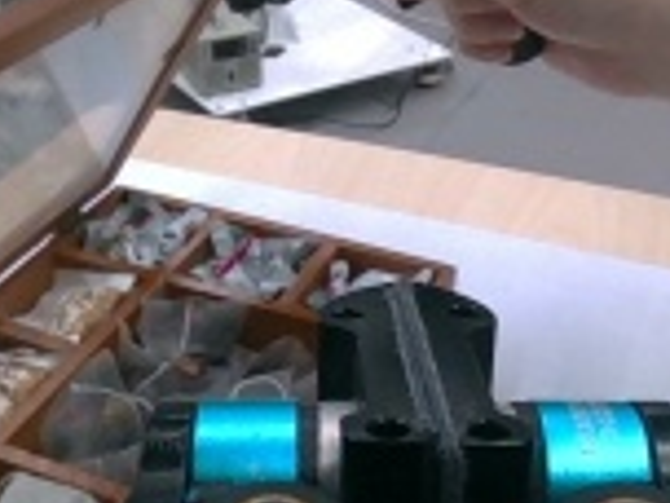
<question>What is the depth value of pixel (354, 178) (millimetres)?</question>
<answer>670 millimetres</answer>
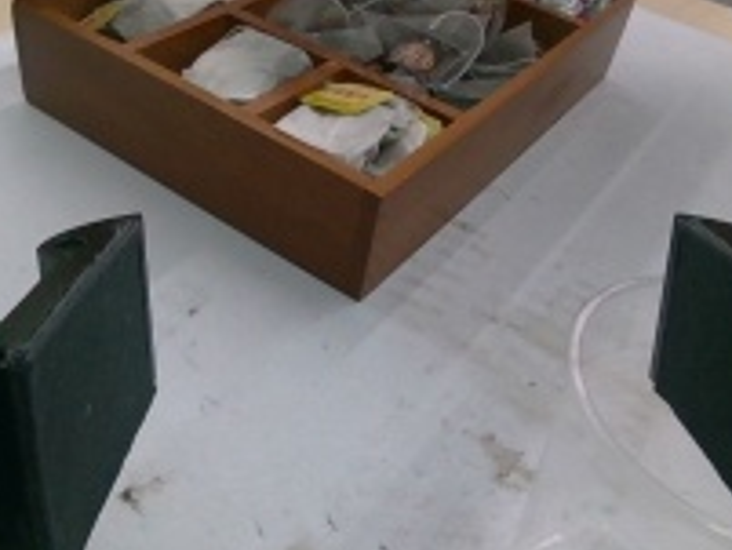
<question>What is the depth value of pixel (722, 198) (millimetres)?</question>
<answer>390 millimetres</answer>
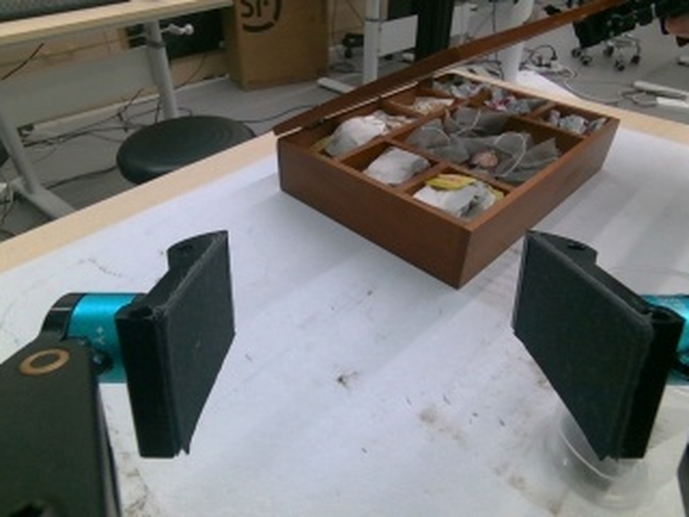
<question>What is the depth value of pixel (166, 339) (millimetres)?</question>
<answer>74 millimetres</answer>
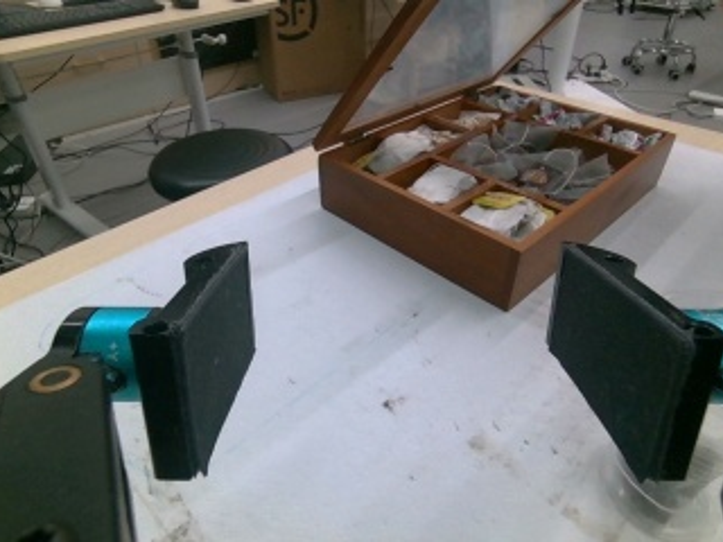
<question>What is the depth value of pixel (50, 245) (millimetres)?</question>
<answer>1570 millimetres</answer>
